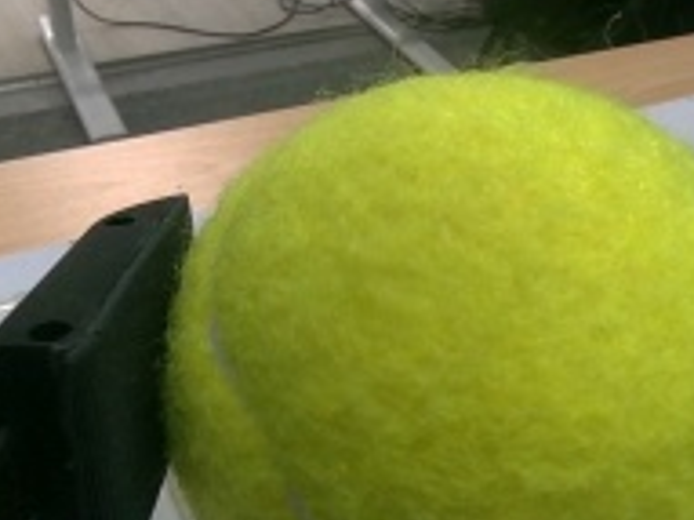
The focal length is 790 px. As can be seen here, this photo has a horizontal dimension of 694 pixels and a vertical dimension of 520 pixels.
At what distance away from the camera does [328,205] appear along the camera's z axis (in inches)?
3.14

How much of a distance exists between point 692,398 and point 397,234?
0.105 ft

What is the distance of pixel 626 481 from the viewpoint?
0.228 feet

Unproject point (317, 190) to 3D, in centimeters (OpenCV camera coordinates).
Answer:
(-0.3, -0.7, 8.1)

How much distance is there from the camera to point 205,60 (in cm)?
189.6

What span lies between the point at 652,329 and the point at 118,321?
0.05 m

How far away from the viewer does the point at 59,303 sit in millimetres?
85

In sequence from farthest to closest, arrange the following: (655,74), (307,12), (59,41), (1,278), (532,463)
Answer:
(307,12) → (59,41) → (655,74) → (1,278) → (532,463)

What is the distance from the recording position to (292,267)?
7.9 centimetres

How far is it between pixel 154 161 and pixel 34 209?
0.230 feet

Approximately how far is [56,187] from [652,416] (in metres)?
0.40

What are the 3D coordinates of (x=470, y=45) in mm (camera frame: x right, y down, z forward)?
(324, -554, 2074)

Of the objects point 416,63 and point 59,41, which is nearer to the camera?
point 59,41

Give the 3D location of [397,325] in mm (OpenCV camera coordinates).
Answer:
(5, 6, 73)

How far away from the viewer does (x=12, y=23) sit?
1943 mm

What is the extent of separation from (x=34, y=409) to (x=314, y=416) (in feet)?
0.09

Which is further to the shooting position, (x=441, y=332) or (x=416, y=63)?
(x=416, y=63)

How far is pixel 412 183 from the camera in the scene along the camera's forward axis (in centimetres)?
7.7

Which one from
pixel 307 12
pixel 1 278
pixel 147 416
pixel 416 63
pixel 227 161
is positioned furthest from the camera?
pixel 307 12

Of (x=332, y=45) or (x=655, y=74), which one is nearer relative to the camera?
(x=655, y=74)

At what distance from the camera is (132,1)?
6.796ft

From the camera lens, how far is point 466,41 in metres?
2.08

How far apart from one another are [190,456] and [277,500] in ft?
0.05
